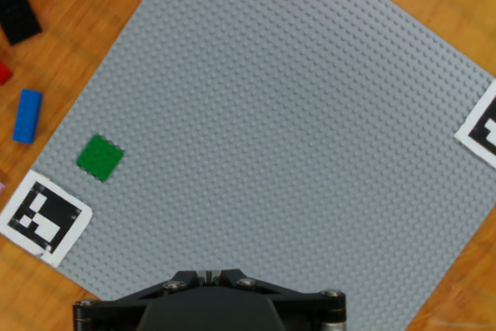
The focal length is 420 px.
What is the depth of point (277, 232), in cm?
40.2
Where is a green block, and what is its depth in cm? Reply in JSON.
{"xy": [100, 158], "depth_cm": 39.2}
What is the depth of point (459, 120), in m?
0.398
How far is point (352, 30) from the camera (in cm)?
39.0
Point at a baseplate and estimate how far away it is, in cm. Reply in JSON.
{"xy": [280, 103], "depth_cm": 39.3}
